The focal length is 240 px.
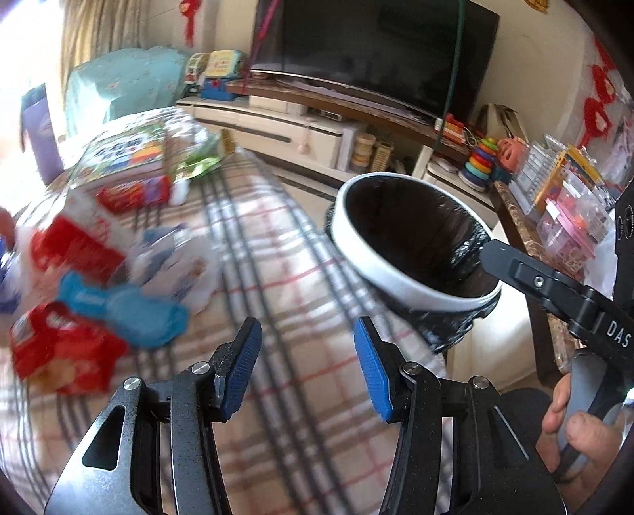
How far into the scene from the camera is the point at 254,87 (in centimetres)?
99.8

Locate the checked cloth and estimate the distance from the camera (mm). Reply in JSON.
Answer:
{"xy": [285, 285], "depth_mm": 187}

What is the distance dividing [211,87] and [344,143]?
0.929 m

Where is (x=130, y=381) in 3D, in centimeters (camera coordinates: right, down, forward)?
(-6.2, 4.3, 6.3)

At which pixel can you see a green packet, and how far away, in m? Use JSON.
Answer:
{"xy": [198, 163], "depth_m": 0.242}

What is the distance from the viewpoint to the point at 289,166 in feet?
4.005

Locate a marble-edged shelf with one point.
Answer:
(531, 246)

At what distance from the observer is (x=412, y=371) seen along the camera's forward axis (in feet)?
0.241

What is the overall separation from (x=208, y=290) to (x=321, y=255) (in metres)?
0.095

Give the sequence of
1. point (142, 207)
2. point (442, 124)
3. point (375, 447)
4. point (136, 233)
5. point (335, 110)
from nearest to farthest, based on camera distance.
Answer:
point (375, 447), point (136, 233), point (142, 207), point (442, 124), point (335, 110)

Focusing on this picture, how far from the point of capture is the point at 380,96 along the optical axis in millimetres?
947

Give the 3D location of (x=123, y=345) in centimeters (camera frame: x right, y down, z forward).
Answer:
(-12.1, 5.6, 12.3)

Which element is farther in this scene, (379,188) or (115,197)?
(379,188)

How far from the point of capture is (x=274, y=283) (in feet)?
0.613

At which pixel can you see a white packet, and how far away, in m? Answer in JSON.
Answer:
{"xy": [174, 258], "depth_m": 0.132}

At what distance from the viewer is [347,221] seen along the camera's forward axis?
204 mm

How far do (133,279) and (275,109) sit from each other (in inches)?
48.19

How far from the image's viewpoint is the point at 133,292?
0.138 metres

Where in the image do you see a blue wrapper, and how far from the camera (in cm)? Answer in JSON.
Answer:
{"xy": [127, 313], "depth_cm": 12.8}

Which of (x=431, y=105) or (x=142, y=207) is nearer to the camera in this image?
(x=142, y=207)

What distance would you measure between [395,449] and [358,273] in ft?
0.448

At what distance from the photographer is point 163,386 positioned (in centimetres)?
6.9
